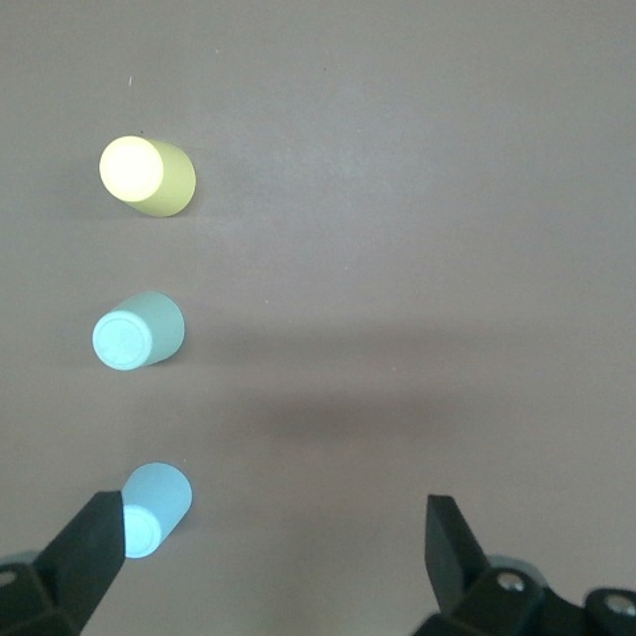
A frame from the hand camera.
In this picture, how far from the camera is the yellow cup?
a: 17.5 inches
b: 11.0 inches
a

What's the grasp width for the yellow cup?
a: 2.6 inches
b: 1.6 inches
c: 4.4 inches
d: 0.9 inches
a

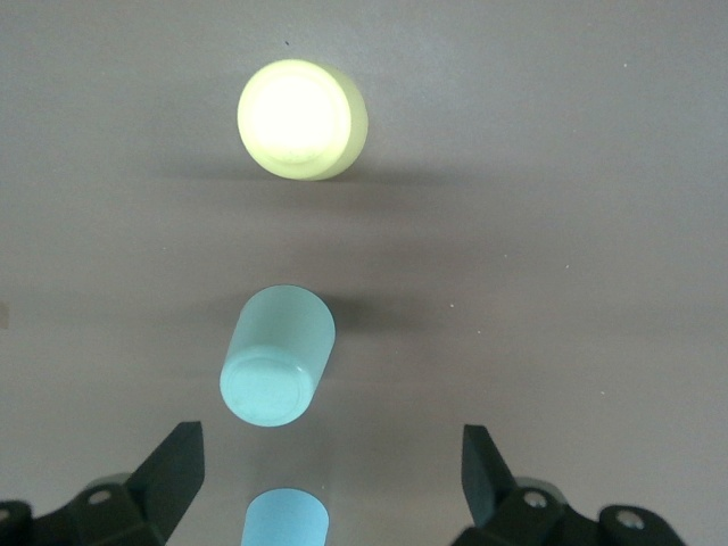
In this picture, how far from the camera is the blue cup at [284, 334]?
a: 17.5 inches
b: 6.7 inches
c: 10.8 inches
c

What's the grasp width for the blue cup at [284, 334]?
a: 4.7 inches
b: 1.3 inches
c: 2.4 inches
c

